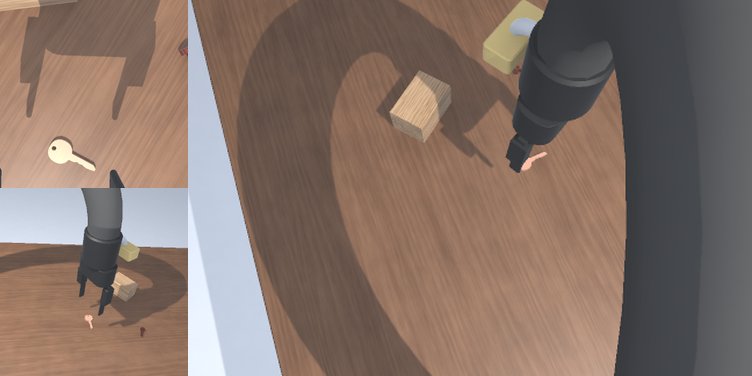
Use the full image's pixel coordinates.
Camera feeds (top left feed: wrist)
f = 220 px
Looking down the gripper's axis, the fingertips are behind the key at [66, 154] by 52 millimeters.
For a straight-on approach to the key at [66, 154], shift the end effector 5 millimeters right and 0 millimeters up.
